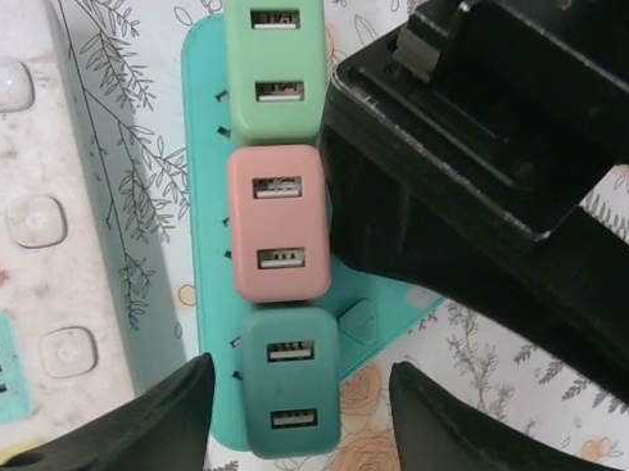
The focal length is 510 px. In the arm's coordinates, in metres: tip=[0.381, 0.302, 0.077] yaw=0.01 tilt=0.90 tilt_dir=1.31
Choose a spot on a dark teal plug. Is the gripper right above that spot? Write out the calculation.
Dark teal plug: pixel (292, 371)
Spot straight below the gripper: (300, 370)
Offset right in the picture ≈ -0.007 m
Offset up in the picture ≈ 0.002 m
Picture right, in the arm's axes = (cos(yaw), sin(yaw)) = (cos(0.01), sin(0.01)) = (1.000, 0.010)
Picture up, in the arm's axes = (-sin(yaw), cos(yaw)) = (-0.010, 1.000)
Move = offset right × picture right + offset up × picture up = -0.007 × (1.000, 0.010) + 0.002 × (-0.010, 1.000) = (-0.007, 0.002) m
Goal = tip + move = (0.381, 0.302) + (-0.007, 0.002) = (0.374, 0.304) m
Length of the move = √((-0.007)² + 0.002²) = 0.007 m
Lined up (within 0.02 m)? 0.007 < 0.02, so yes
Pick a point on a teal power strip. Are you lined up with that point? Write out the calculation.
Teal power strip: pixel (376, 308)
Spot straight below the gripper: (300, 370)
Offset right in the picture ≈ 0.035 m
Offset up in the picture ≈ 0.018 m
Picture right, in the arm's axes = (cos(yaw), sin(yaw)) = (cos(0.01), sin(0.01)) = (1.000, 0.010)
Picture up, in the arm's axes = (-sin(yaw), cos(yaw)) = (-0.010, 1.000)
Move = offset right × picture right + offset up × picture up = 0.035 × (1.000, 0.010) + 0.018 × (-0.010, 1.000) = (0.035, 0.018) m
Goal = tip + move = (0.381, 0.302) + (0.035, 0.018) = (0.416, 0.320) m
Length of the move = √(0.035² + 0.018²) = 0.039 m
Lined up (within 0.02 m)? 0.039 ≥ 0.02, so no
